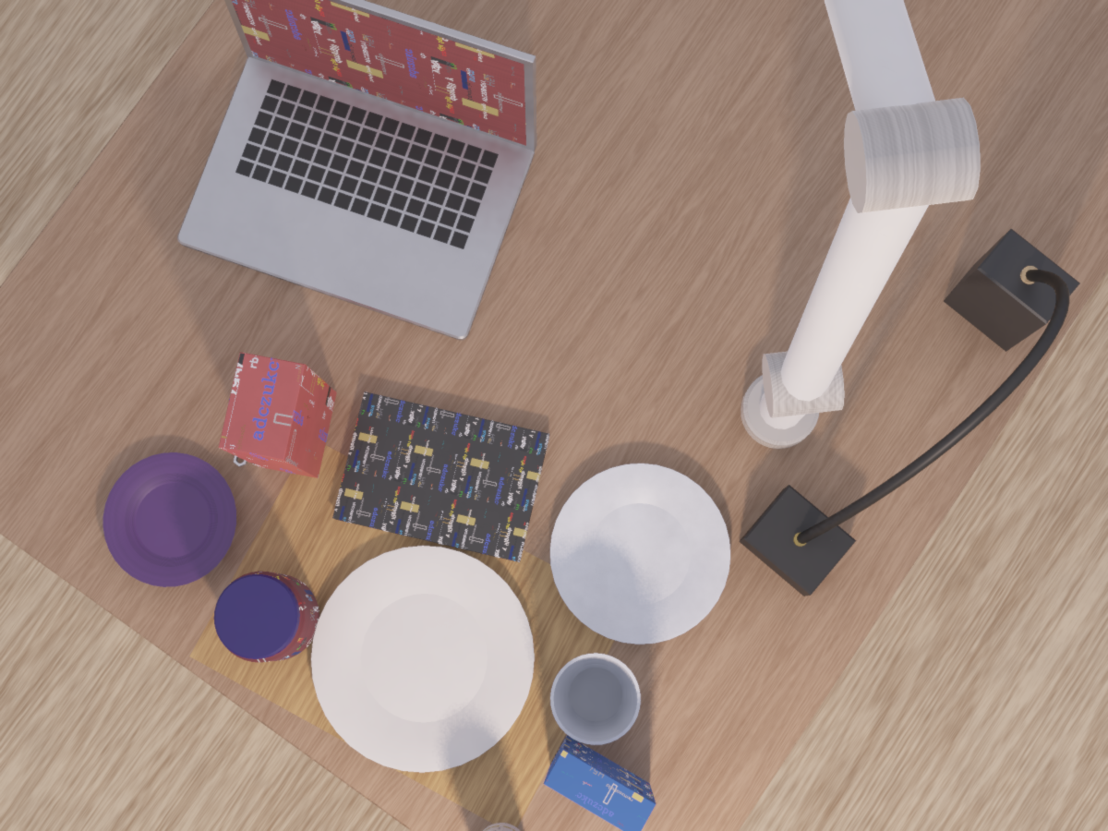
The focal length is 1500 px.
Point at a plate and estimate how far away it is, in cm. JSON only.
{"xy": [422, 658], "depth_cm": 155.5}
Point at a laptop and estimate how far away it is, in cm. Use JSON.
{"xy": [367, 158], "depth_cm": 162.4}
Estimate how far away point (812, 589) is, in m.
1.501
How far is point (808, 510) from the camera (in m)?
1.512
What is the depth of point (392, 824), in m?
2.189
